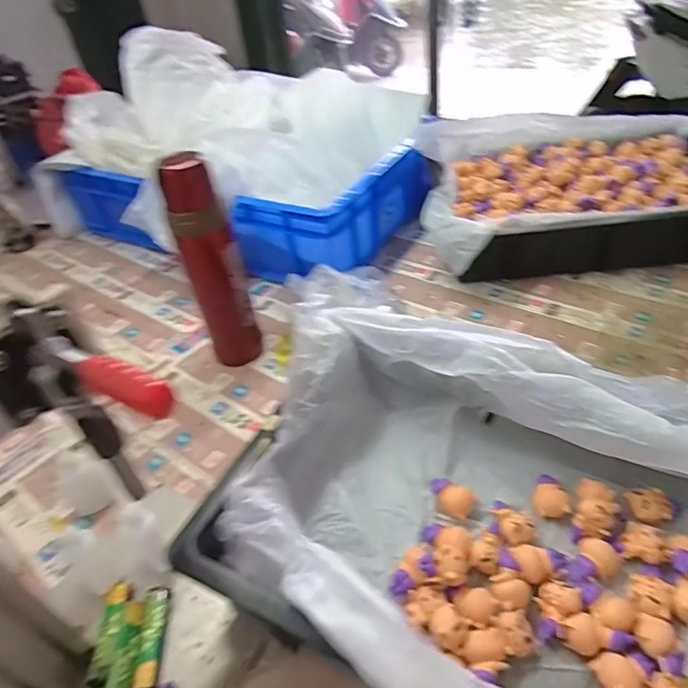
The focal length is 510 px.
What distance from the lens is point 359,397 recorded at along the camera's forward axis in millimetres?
559

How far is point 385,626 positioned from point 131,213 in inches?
28.10

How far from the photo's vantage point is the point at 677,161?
2.566 ft

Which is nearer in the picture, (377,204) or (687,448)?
(687,448)

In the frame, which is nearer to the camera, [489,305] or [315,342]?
[315,342]

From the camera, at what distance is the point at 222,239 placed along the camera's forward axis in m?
0.59

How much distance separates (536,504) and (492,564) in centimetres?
8.2

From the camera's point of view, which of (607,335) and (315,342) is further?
(607,335)

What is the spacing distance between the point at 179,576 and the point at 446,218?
1.782ft

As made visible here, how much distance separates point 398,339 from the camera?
51.0 cm

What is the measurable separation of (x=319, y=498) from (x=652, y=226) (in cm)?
57.0

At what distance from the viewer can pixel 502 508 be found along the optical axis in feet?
1.53

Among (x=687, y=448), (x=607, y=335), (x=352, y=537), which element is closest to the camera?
(x=687, y=448)

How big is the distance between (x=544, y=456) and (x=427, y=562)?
17.5 cm

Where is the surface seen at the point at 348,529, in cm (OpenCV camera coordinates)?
(0.4, 16.9, 46.3)

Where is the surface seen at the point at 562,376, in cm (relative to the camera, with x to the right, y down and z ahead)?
(19.0, 2.8, 44.2)

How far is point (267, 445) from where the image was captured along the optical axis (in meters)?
0.45

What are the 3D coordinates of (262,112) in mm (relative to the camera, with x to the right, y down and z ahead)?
(-140, -399, 876)

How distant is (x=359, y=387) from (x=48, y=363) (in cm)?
33.7

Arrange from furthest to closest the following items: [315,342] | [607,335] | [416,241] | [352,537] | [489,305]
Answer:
[416,241] → [489,305] → [607,335] → [315,342] → [352,537]

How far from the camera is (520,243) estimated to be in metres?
0.72

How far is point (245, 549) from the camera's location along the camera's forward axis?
16.75 inches

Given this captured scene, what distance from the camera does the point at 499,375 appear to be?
18.38 inches
